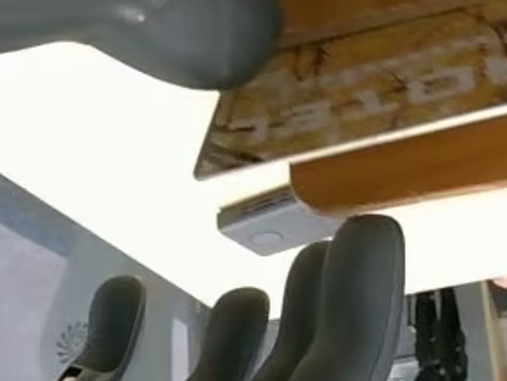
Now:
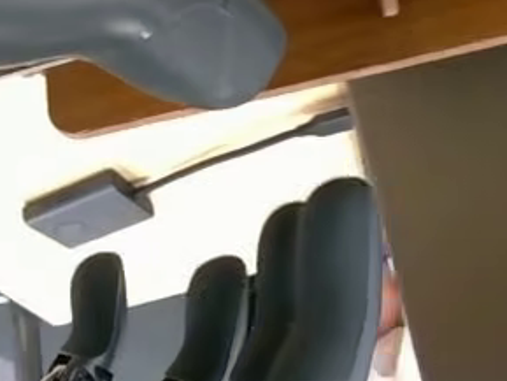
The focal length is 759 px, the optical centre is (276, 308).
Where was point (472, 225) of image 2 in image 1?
out of view
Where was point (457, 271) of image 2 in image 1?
out of view
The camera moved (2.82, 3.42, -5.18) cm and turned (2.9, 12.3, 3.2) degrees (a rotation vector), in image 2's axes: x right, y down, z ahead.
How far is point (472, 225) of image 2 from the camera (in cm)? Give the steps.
In image 1: out of view, so can't triangulate
Depth ≈ 29.7 cm
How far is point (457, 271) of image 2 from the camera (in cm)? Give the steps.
In image 1: out of view, so can't triangulate
Depth ≈ 28.7 cm
